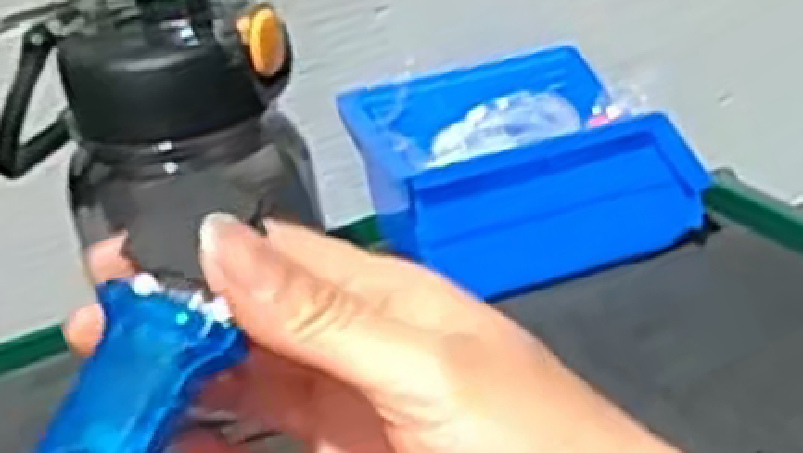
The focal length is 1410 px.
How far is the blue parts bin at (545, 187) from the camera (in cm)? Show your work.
Opposite edges: (376, 216), (678, 128)
Actual span ≈ 14.1 cm
Span in the image = √((678 - 376)² + (216 - 128)²) = 315 px
Depth = focal length · actual span / span in the image = 1410 · 14.1 / 315 = 63.1 cm
